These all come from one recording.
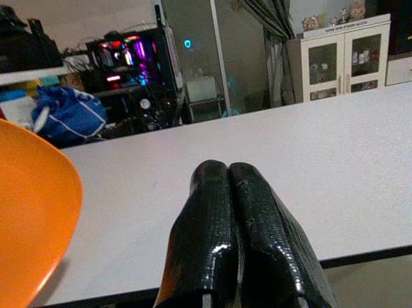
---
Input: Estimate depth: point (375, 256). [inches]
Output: 10.6
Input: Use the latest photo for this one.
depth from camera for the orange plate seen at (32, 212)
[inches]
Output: 12.4
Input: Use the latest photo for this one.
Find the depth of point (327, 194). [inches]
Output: 14.8
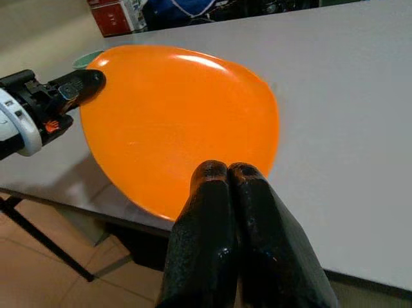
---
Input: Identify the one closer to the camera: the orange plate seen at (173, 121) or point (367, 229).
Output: point (367, 229)
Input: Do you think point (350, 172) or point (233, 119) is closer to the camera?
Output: point (350, 172)
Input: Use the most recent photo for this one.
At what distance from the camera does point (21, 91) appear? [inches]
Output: 8.7
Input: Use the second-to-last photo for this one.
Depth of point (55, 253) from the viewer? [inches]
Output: 12.7
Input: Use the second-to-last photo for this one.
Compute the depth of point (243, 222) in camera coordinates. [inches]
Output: 2.6
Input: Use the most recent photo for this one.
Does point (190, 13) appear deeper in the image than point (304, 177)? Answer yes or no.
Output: yes
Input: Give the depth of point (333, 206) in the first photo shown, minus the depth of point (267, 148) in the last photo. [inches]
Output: 2.8
